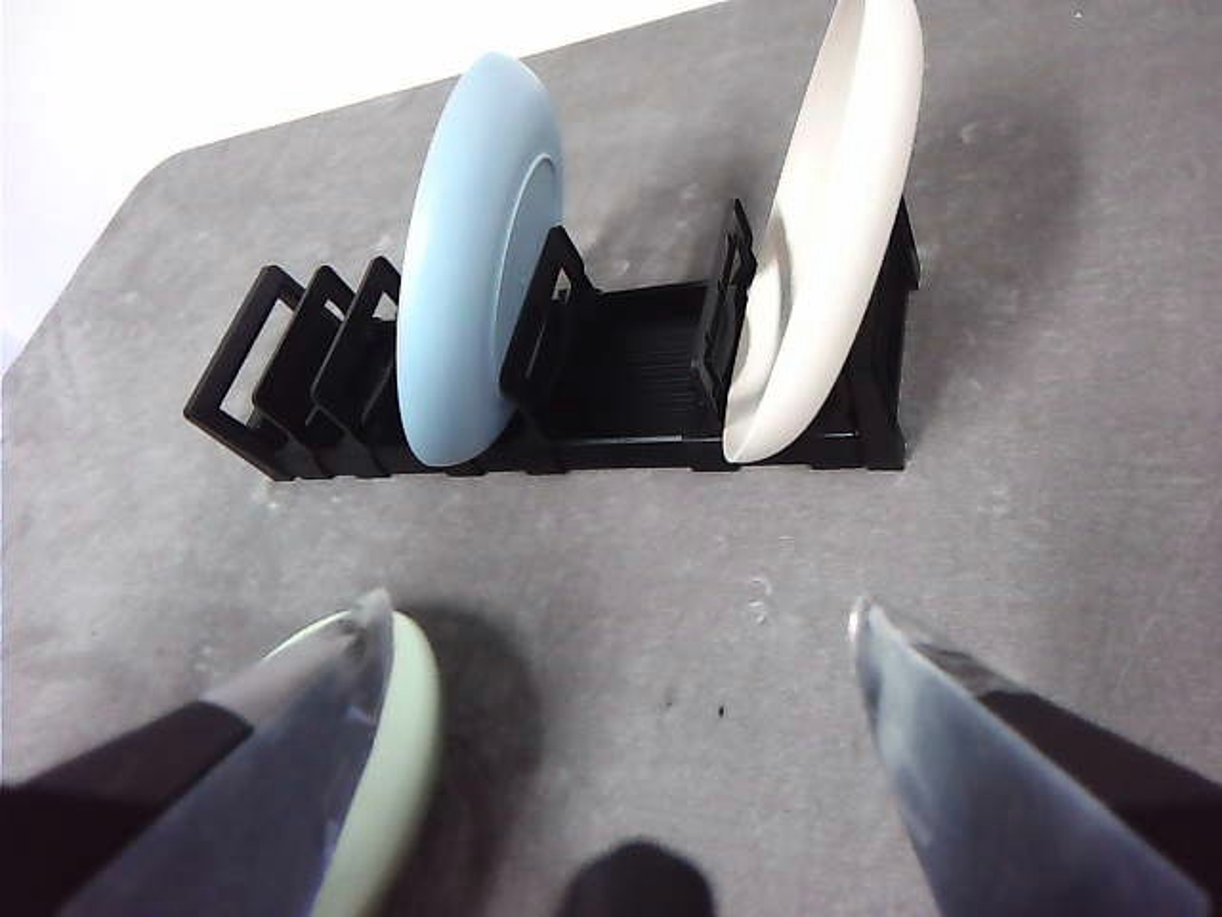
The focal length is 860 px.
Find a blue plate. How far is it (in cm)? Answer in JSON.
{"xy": [480, 256], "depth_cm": 33.9}
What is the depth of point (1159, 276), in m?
0.38
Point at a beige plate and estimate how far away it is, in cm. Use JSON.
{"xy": [820, 230], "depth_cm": 26.6}
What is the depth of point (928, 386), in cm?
40.0
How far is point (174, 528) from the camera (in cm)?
58.3
